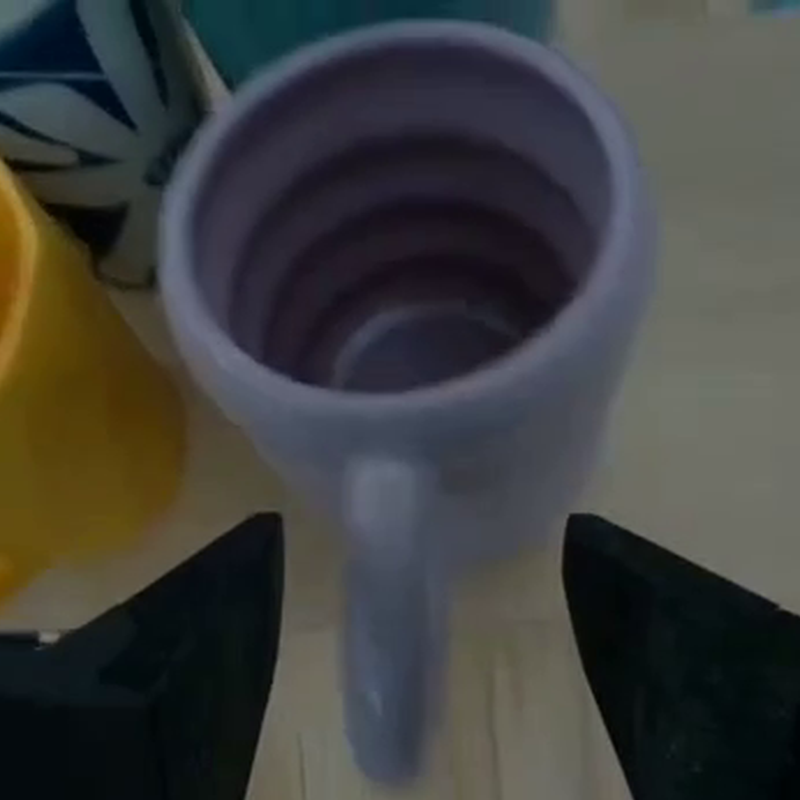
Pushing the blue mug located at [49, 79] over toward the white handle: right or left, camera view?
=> right
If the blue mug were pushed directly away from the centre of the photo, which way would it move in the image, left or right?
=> left
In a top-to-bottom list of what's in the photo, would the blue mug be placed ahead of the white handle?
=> yes
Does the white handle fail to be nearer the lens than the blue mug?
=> no
